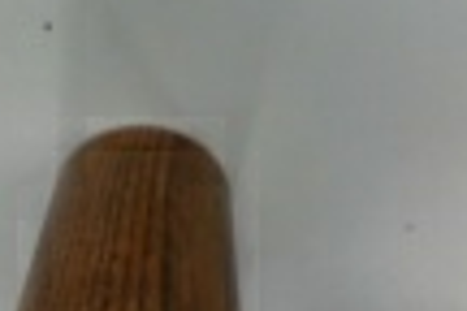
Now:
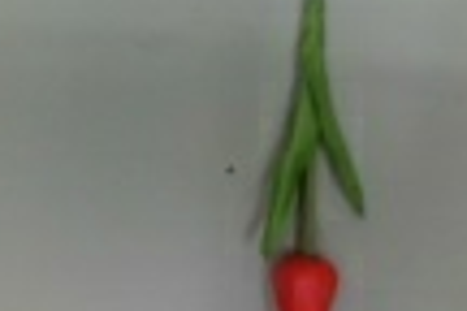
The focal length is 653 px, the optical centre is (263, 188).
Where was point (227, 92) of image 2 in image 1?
out of view
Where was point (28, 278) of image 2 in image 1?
[358, 179]
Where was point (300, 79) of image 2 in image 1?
out of view
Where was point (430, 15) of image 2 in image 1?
out of view
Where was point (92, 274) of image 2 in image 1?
[421, 168]
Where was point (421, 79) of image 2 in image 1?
out of view
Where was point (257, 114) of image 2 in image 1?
out of view
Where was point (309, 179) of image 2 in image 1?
out of view
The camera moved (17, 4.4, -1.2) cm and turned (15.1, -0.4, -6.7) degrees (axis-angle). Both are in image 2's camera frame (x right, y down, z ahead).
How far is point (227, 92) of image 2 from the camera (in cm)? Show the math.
Match in image 1: out of view, so can't triangulate
Depth ≈ 31.7 cm
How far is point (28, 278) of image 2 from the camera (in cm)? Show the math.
Match in image 1: (358, 179)
Lens distortion: small
Without the rotation = (358, 179) rotated by (-15.1, 0.4, 6.7) degrees = (356, 366)
Parallax in x = 356 - 28 = 328 px
Pixels from centre = 356 - 263 = 93 px
Depth = (focal length × move right - pixels from centre × move ahead) / parallax = (653 × 17 - 93 × (-1.2)) / 328 = (11101 - (-111.6)) / 328 = 11212.6 / 328 = 34.2 cm
